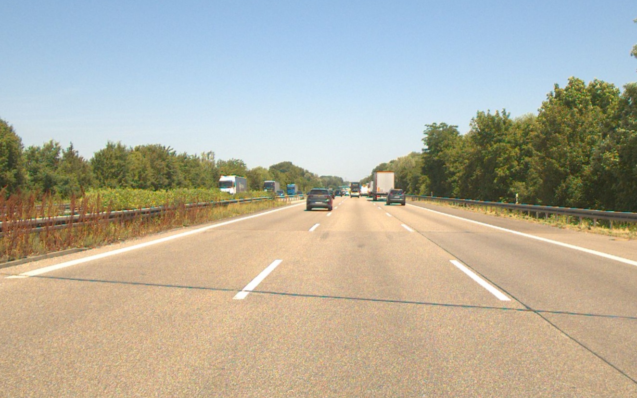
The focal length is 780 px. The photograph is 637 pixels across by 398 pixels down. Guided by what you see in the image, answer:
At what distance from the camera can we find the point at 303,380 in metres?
6.12

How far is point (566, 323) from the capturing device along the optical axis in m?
8.59

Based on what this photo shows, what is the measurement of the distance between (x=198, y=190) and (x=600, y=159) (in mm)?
21336

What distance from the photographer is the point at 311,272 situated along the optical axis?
13.9 m

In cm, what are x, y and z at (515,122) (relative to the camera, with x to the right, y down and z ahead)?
(1977, -726, 7669)

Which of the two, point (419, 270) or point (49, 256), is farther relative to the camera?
point (49, 256)

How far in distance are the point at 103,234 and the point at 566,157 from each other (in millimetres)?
32924

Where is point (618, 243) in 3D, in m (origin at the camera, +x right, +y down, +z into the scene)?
(8.33, 1.18, 21.09)

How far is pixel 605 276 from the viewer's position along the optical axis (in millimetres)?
13166

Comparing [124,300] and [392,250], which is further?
[392,250]

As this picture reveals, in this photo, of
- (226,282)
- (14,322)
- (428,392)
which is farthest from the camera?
(226,282)

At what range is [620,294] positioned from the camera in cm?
1096

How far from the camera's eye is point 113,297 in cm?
1070

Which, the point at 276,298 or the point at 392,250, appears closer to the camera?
the point at 276,298

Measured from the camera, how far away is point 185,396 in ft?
18.6

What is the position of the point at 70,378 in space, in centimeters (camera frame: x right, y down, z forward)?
(-193, 133, 623)

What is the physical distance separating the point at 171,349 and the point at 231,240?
14.8 m

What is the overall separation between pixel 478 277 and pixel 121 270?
6.26 metres

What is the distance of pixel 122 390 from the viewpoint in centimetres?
590

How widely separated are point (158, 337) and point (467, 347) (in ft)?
10.0

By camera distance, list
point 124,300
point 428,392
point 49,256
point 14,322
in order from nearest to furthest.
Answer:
point 428,392 → point 14,322 → point 124,300 → point 49,256

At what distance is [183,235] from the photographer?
80.9 ft

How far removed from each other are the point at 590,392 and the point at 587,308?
4183 millimetres
